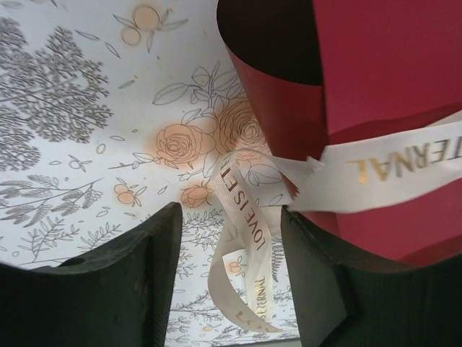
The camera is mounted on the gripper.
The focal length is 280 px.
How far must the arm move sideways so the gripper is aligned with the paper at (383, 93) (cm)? right by 4.8
